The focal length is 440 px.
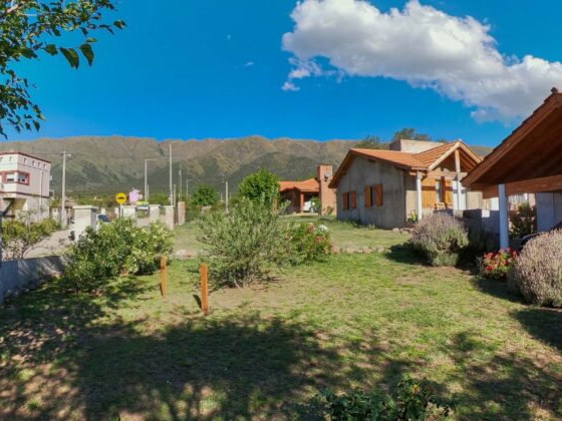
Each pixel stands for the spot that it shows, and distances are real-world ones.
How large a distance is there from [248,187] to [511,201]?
27.9m

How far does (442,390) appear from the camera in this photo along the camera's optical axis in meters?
3.87

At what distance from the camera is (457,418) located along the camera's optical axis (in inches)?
133

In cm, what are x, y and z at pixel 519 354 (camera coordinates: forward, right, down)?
(476, 256, 155)

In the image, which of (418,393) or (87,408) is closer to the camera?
(418,393)

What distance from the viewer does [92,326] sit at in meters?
6.06

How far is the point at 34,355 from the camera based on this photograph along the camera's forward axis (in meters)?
4.94

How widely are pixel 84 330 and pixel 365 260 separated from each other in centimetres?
757

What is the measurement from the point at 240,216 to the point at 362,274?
10.6 feet

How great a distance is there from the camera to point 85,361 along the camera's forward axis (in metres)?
4.70

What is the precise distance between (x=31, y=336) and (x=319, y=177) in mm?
37793

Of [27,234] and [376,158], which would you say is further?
[376,158]

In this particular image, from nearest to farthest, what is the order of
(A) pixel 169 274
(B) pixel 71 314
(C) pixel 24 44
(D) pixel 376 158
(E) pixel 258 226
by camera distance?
1. (C) pixel 24 44
2. (B) pixel 71 314
3. (E) pixel 258 226
4. (A) pixel 169 274
5. (D) pixel 376 158

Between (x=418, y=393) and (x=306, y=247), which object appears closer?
(x=418, y=393)

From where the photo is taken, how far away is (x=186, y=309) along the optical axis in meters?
6.94

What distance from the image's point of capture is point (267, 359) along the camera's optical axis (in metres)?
4.69

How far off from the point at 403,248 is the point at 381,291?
537 cm

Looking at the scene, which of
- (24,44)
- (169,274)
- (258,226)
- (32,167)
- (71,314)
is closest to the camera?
(24,44)

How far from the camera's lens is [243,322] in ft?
20.3

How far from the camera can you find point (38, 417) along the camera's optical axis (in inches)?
141

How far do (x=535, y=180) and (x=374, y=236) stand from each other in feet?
27.0

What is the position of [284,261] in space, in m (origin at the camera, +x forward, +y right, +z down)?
(9.03, 0.07, 1.04)

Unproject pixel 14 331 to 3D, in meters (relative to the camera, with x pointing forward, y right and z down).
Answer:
(5.84, -3.52, 1.60)
